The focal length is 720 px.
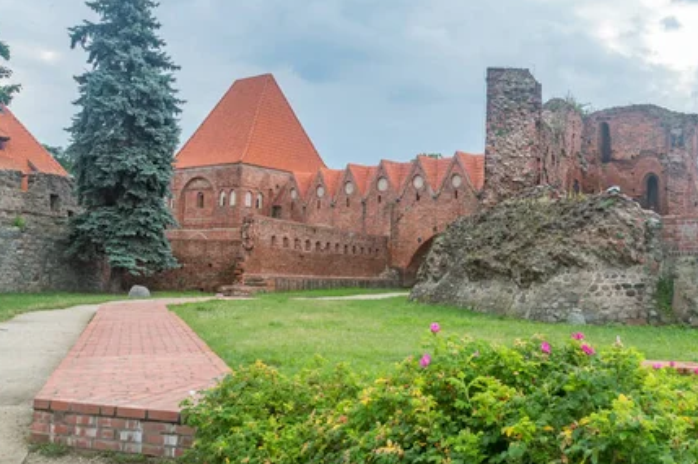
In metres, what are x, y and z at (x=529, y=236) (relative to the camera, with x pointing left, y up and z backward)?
(-4.16, -0.11, -16.32)

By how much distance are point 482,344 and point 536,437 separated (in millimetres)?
867

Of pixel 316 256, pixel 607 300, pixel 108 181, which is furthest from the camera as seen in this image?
pixel 316 256

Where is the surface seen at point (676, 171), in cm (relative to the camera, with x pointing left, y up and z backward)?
(-1445, 265, -3073)

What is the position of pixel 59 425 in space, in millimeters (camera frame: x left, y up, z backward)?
(2028, -1357, -5268)

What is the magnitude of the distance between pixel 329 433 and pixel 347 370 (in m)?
0.93

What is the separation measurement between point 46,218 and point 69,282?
2.43m

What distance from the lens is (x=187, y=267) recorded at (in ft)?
94.3

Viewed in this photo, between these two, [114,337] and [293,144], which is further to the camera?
[293,144]

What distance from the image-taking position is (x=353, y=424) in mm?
3786

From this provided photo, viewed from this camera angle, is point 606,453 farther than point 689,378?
No

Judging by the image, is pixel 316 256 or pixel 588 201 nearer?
pixel 588 201

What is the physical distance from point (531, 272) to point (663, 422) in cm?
1342

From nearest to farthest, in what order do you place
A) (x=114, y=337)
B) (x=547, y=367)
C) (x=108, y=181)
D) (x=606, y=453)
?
(x=606, y=453), (x=547, y=367), (x=114, y=337), (x=108, y=181)

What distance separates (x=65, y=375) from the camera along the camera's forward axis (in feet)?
21.2

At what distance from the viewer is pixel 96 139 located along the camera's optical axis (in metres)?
25.4

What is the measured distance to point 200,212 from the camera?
4644 cm

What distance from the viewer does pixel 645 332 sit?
1242 centimetres

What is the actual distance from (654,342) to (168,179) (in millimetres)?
19494

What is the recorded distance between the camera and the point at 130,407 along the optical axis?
5.01 m

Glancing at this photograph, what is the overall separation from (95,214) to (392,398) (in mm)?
23564

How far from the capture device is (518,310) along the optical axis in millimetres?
15672

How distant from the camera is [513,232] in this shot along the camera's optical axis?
55.6ft
